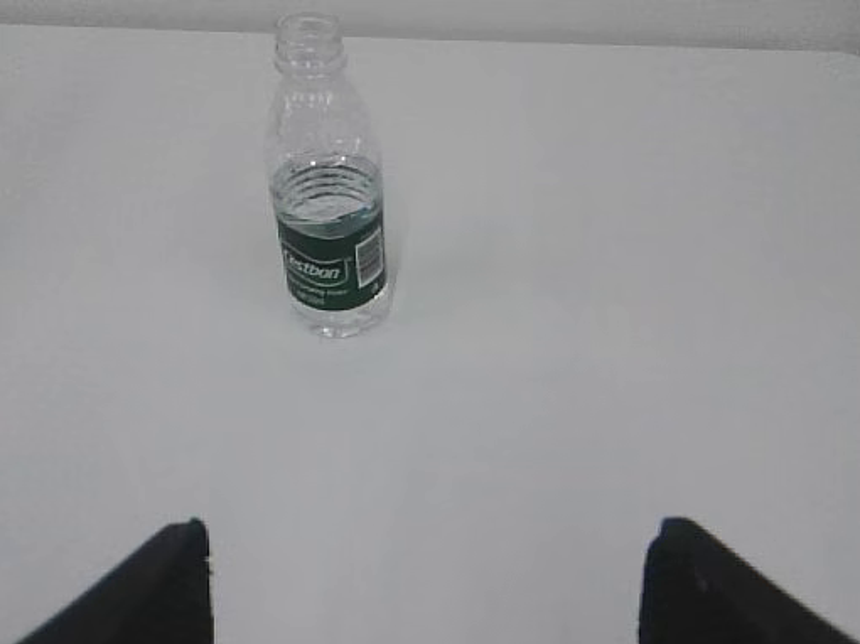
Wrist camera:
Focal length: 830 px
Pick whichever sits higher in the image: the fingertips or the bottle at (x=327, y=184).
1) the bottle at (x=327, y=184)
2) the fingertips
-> 1
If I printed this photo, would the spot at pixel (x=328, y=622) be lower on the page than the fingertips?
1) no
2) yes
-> 2
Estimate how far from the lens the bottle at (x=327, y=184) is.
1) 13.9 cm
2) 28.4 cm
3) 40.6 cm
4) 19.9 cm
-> 3
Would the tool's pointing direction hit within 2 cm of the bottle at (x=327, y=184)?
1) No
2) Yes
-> 1
